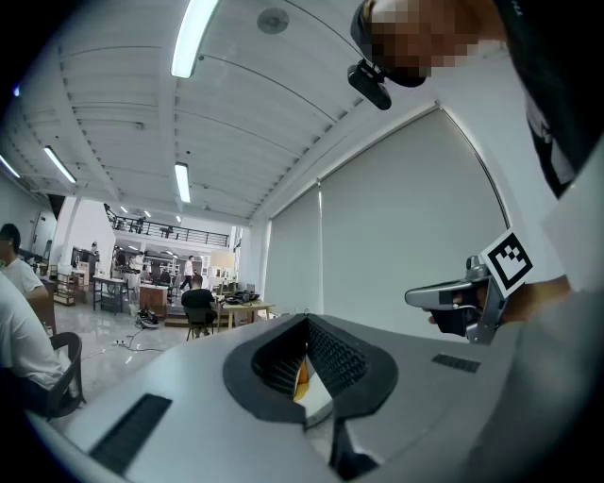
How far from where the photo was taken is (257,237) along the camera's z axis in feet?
10.98

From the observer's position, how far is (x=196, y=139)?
1.38m

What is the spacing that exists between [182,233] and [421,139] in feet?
20.62

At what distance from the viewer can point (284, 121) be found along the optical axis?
53.33 inches

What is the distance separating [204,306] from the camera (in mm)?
1767

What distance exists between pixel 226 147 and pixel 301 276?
213.1cm

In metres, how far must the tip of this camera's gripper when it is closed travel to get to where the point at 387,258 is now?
1.23

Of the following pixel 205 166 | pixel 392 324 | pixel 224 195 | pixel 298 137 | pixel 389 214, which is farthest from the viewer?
pixel 224 195

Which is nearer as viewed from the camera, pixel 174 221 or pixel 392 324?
pixel 392 324

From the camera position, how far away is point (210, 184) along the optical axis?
7.752ft

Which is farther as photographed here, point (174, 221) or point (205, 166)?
point (174, 221)

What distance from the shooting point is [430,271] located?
0.82 meters

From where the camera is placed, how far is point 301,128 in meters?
1.47

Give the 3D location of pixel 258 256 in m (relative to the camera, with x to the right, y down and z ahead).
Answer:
(-1.038, 0.293, 3.116)

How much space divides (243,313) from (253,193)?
8.345ft

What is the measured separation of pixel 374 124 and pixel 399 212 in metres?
0.99

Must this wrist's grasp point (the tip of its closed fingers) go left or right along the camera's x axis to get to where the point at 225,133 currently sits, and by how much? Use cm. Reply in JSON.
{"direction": "left", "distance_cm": 100.8}

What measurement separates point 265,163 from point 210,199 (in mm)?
1789

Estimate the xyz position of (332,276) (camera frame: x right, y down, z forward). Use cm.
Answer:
(32.0, 38.3, 157.6)

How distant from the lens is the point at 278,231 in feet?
9.27

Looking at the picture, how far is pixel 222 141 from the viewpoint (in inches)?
59.33

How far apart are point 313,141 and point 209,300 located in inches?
107.19

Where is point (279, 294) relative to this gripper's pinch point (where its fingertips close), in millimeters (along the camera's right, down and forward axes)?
(-443, 867, 2326)

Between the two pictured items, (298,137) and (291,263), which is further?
(291,263)

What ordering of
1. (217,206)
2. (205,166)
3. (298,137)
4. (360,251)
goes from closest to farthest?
1. (360,251)
2. (298,137)
3. (205,166)
4. (217,206)

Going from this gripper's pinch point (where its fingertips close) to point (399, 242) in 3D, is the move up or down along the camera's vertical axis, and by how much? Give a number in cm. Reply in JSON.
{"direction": "up", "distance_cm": 5.5}

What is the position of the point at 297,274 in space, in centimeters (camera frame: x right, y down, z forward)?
(-9.9, 46.4, 210.6)
